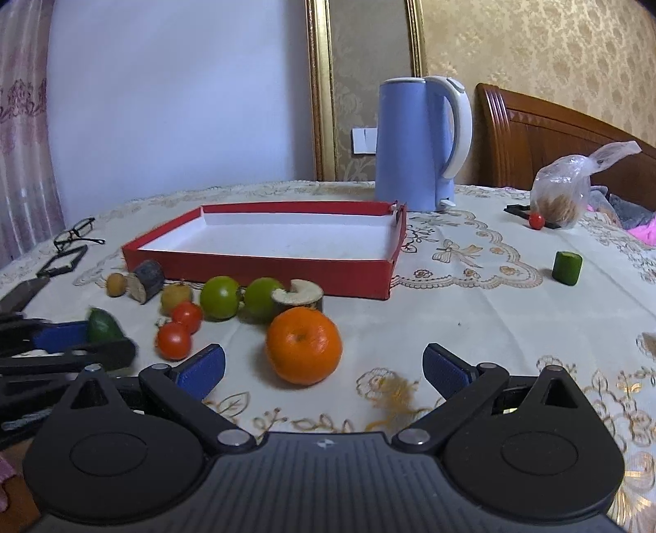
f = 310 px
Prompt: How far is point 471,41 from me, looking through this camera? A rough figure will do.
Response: Around 0.87 metres.

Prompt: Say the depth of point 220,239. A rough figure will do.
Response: Around 0.41 metres.

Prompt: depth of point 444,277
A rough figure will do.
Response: Around 0.28 metres.

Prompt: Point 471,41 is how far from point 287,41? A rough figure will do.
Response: Around 0.71 metres.

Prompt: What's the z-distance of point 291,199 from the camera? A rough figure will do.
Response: Around 0.61 metres.

